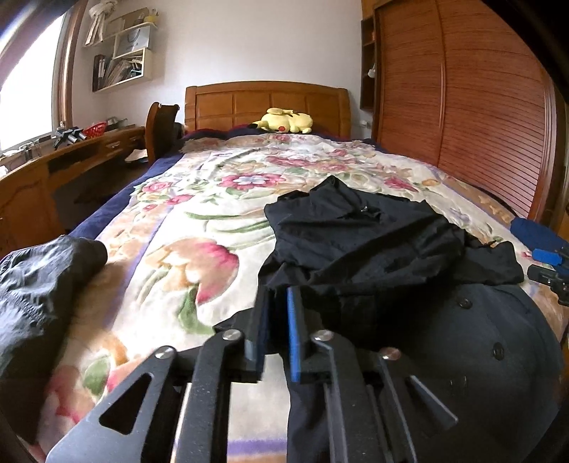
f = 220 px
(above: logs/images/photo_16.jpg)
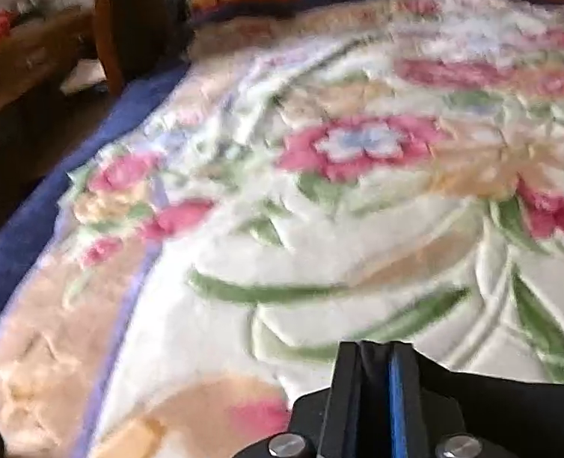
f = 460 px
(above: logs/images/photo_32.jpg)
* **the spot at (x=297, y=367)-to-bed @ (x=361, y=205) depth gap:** 0.13 m
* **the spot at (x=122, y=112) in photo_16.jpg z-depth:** 1.33 m
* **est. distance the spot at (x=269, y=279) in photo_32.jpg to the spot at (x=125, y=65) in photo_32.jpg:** 0.85 m
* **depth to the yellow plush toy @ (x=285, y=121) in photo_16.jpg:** 1.44 m
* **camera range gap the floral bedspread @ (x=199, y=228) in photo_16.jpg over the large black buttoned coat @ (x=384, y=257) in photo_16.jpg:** 0.11 m
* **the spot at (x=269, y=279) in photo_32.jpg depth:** 0.34 m
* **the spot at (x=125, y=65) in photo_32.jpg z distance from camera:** 0.99 m
